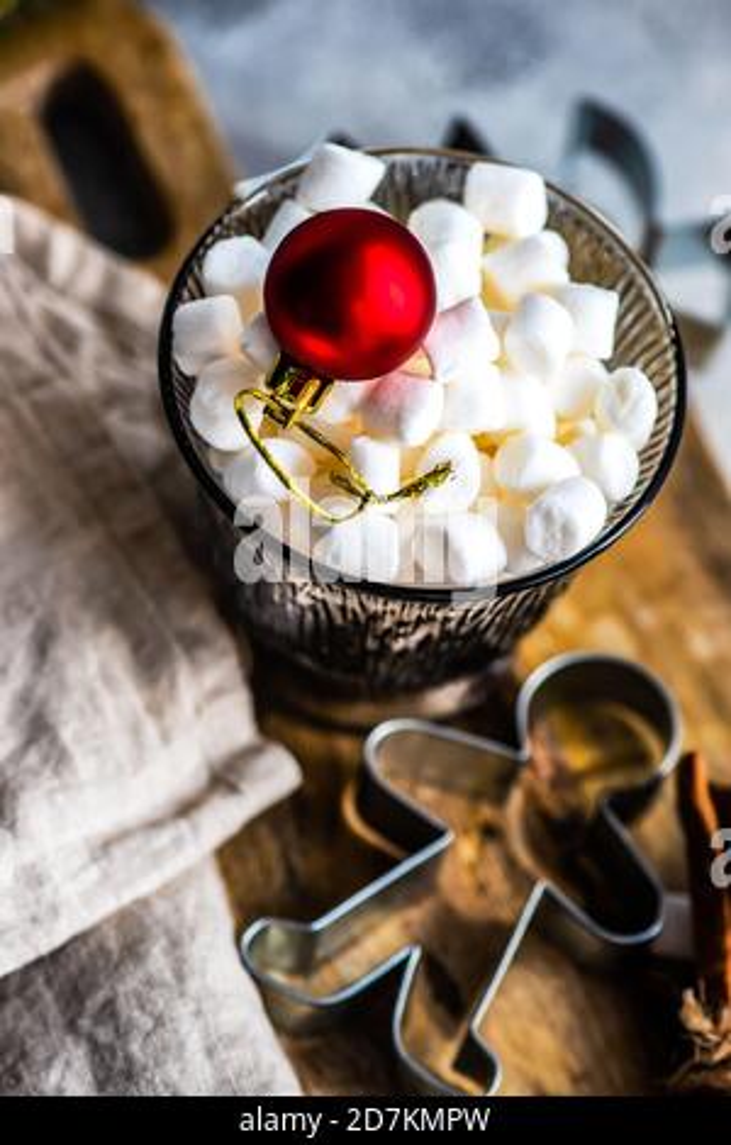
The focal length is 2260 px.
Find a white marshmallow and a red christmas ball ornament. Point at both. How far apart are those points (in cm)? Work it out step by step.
White marshmallow: at (222, 403), depth ≈ 35.8 cm
Red christmas ball ornament: at (349, 293), depth ≈ 34.1 cm
Gap in the image plane ≈ 2.5 cm
Depth gap = 35.8 - 34.1 = 1.7 cm
Straight-line distance = √(gap in the image plane² + depth gap²) = √(2.5² + 1.7²) = 3.0 cm
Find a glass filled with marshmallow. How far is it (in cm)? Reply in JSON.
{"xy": [430, 427], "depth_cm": 35.6}
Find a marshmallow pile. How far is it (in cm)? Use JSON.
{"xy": [447, 398], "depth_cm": 35.9}
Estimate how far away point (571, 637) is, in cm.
43.6
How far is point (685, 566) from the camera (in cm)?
44.3
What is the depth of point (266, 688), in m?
0.426
